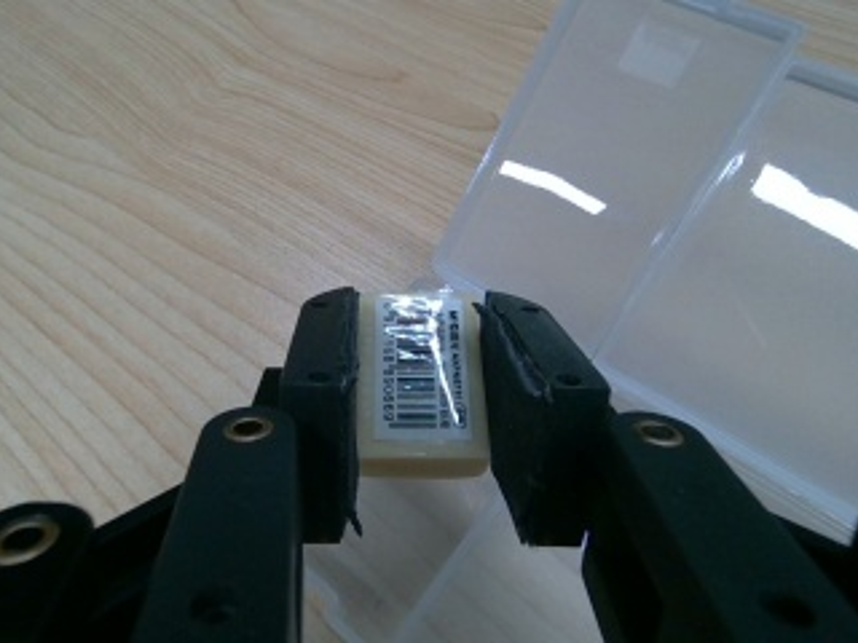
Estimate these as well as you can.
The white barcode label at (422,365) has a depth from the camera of 9.9 centimeters.
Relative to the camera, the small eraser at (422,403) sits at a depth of 9.5 centimeters.
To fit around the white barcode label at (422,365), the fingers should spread 1.5 centimeters.
